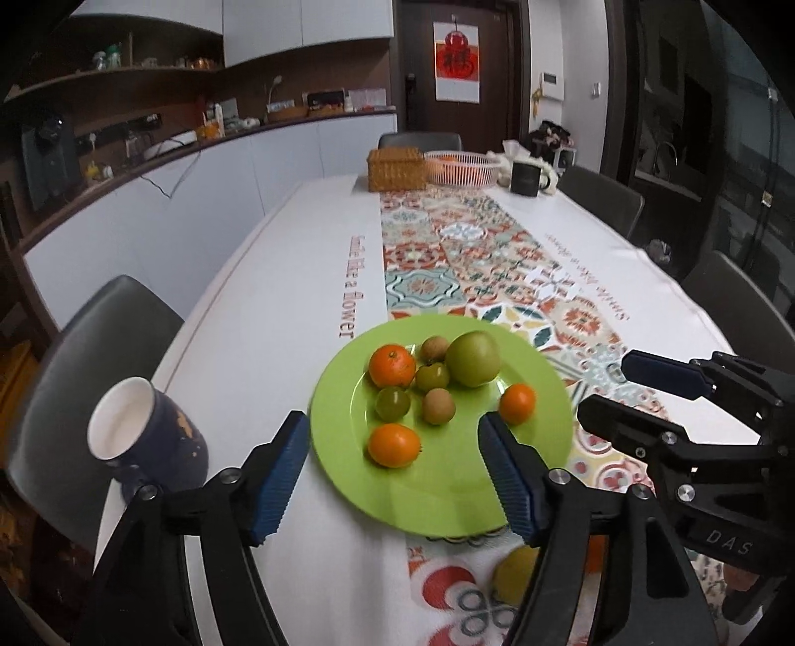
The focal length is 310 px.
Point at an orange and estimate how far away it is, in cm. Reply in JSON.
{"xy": [393, 445], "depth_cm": 20.3}
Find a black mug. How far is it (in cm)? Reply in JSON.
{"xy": [525, 176], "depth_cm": 72.1}
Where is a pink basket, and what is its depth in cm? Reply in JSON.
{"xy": [448, 167], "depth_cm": 77.4}
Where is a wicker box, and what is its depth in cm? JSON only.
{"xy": [393, 169], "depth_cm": 72.7}
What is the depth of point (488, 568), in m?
0.157
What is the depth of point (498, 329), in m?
0.305
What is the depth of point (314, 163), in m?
1.612
